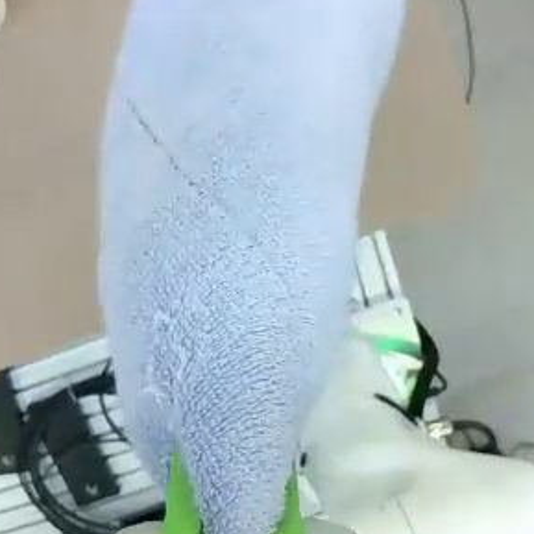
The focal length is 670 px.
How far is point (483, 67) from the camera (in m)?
1.480
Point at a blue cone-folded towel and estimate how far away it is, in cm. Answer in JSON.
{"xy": [263, 34], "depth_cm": 17.2}
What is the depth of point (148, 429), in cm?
14.9
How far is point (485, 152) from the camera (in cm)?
153.8
